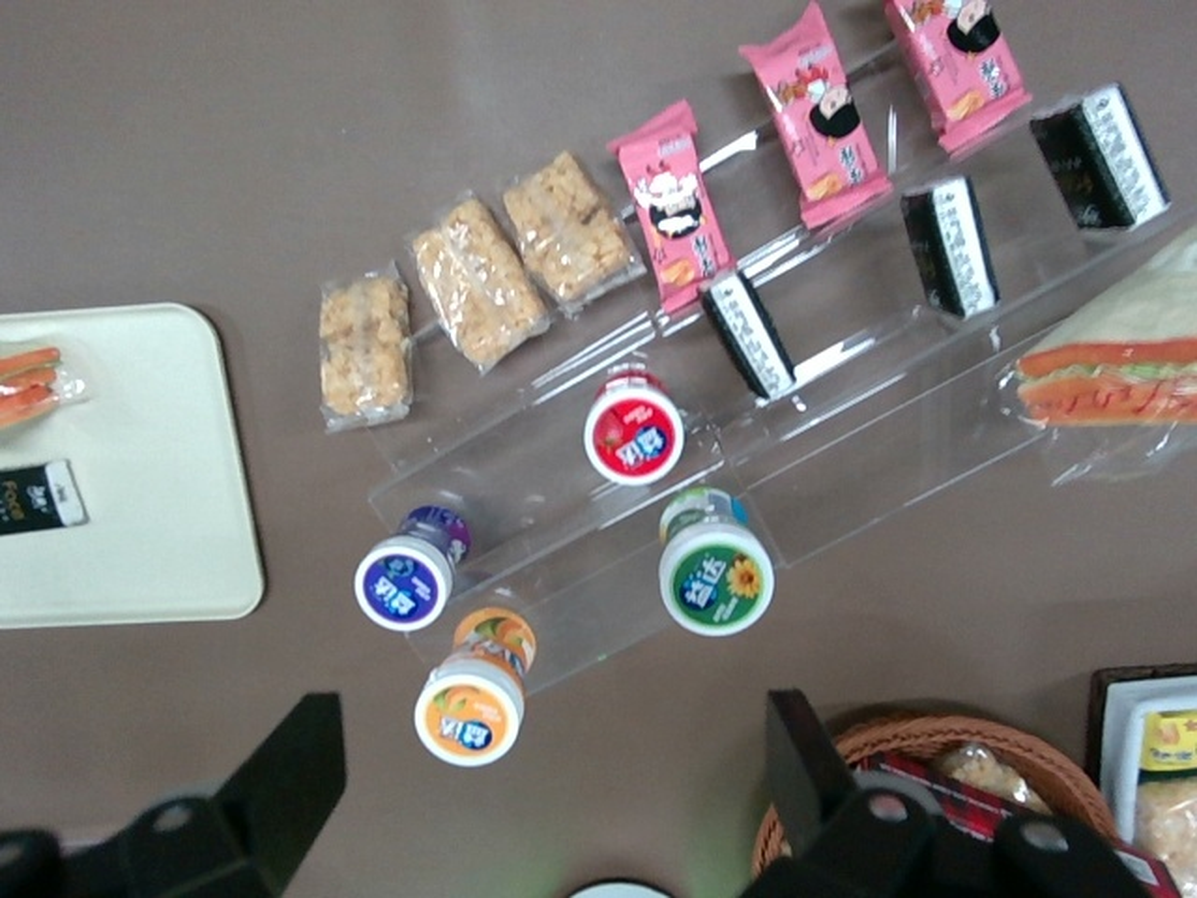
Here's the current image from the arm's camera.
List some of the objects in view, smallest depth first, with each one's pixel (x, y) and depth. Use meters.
- wrapped sandwich: [1128, 356], 0.329 m
- pink snack packet: [966, 72], 0.439 m
- pink snack packet: [803, 77], 0.442 m
- pink snack packet: [659, 161], 0.458 m
- clear plastic tray: [889, 408], 0.551 m
- brown wicker basket: [1063, 786], 0.562 m
- white tray: [154, 455], 0.587 m

